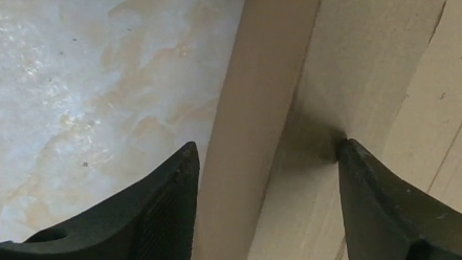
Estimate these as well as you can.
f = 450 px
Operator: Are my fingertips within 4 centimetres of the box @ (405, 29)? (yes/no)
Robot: no
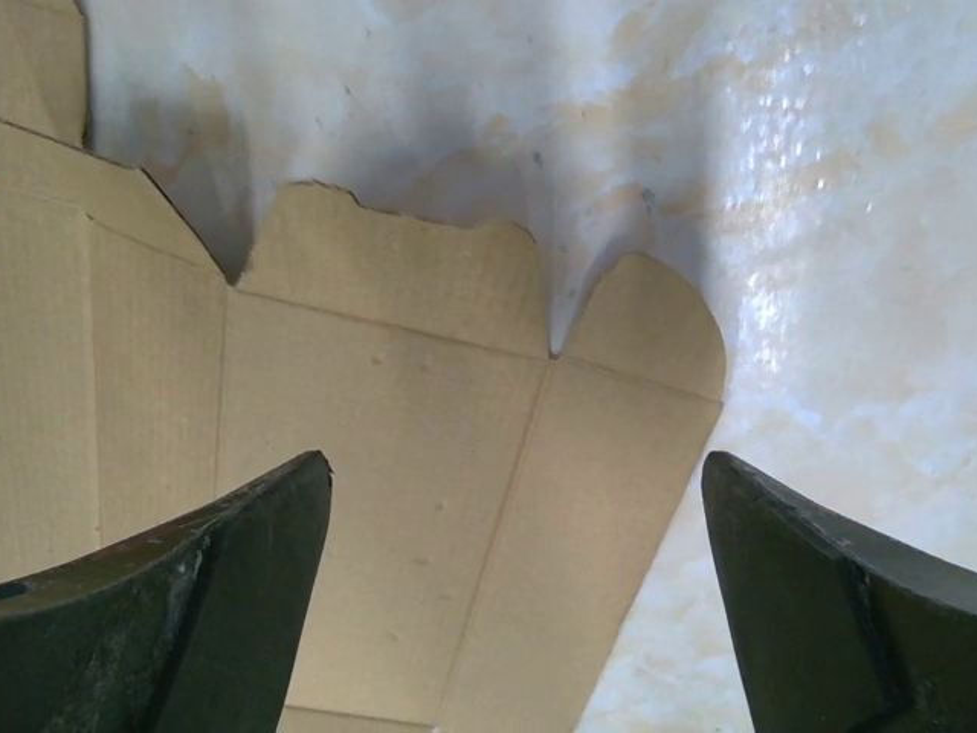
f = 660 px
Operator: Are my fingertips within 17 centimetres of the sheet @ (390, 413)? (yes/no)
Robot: yes
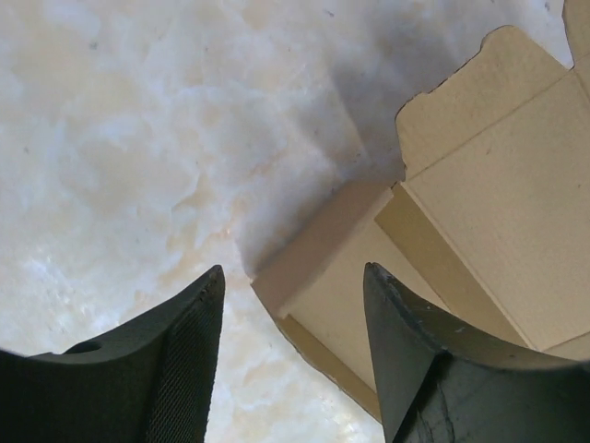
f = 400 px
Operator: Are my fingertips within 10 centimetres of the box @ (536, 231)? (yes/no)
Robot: no
